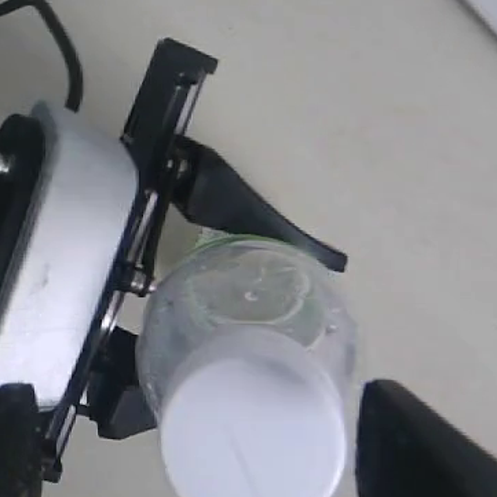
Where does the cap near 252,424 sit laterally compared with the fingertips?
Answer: right by 0.4 inches
